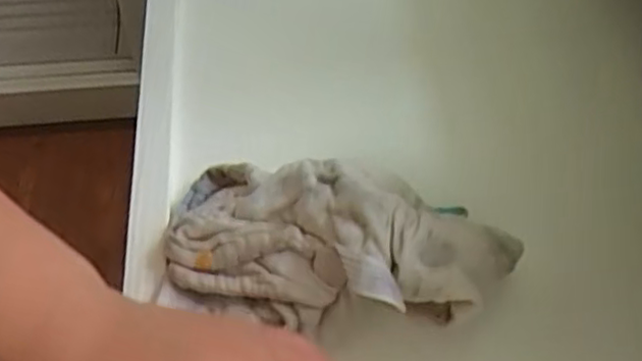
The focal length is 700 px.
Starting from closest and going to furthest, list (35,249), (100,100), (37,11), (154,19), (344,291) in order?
(35,249), (344,291), (154,19), (37,11), (100,100)

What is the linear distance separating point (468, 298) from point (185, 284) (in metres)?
0.124

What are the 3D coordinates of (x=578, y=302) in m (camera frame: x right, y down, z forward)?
(0.154, 0.073, 0.427)

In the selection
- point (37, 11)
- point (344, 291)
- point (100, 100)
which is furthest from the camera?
point (100, 100)

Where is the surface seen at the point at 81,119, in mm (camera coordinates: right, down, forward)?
(-440, -111, 1280)

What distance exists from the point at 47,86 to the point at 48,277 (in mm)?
1058

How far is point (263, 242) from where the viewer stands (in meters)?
0.309

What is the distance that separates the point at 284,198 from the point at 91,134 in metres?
1.063

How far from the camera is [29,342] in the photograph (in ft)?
0.793

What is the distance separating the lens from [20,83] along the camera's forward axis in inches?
48.18

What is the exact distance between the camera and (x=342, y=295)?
0.310m

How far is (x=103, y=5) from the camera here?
110.6 centimetres

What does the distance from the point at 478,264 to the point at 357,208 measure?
55mm

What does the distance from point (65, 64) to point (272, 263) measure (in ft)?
3.336

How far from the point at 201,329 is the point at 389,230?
0.094 meters

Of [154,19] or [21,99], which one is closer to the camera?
[154,19]

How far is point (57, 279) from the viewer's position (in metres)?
0.269

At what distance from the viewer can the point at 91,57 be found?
1190 mm

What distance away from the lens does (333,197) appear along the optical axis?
0.981 ft

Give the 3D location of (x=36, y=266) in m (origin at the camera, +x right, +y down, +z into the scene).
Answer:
(-0.110, 0.033, 0.272)

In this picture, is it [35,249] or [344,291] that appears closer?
[35,249]

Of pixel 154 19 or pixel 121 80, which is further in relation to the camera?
pixel 121 80

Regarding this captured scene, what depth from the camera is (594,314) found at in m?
0.421
